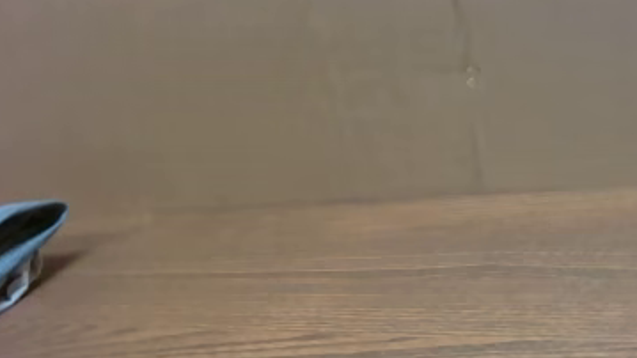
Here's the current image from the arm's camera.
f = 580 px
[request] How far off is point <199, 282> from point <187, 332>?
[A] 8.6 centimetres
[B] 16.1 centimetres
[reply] [A]
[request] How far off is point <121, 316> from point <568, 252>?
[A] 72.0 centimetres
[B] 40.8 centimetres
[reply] [B]
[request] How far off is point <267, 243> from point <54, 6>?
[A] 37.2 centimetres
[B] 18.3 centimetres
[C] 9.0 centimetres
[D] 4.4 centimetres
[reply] [A]
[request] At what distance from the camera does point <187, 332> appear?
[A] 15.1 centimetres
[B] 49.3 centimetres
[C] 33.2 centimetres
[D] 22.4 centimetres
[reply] [B]
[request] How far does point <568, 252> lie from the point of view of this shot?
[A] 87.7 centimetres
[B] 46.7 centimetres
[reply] [B]
